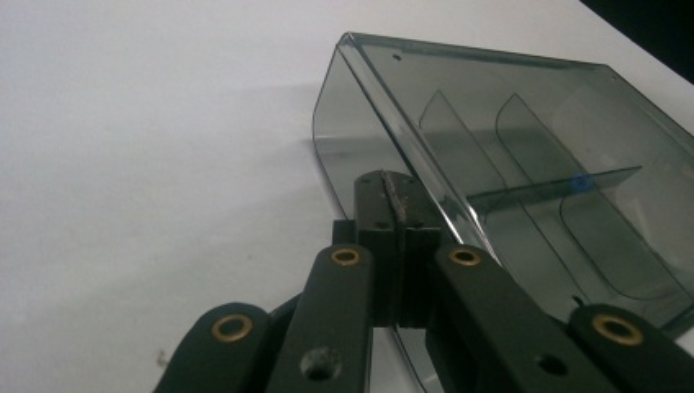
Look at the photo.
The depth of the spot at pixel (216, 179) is 130mm.
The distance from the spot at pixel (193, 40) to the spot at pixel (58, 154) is 88mm.
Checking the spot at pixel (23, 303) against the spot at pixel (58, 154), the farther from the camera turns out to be the spot at pixel (58, 154).
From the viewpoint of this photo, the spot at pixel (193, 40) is 172mm away.
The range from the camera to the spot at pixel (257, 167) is 140mm.
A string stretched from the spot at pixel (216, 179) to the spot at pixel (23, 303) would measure 63mm.
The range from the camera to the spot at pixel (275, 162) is 145mm.
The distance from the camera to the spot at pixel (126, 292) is 98mm.
